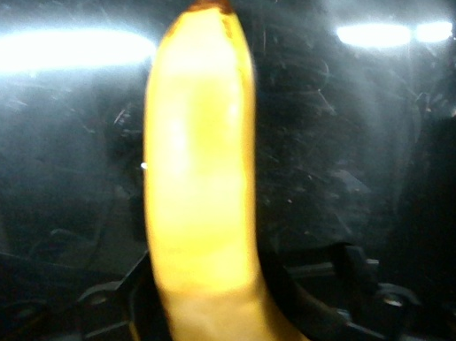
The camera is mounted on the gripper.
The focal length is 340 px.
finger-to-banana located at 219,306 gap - 6 cm
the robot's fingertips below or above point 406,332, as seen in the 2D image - above
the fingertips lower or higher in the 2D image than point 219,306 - higher
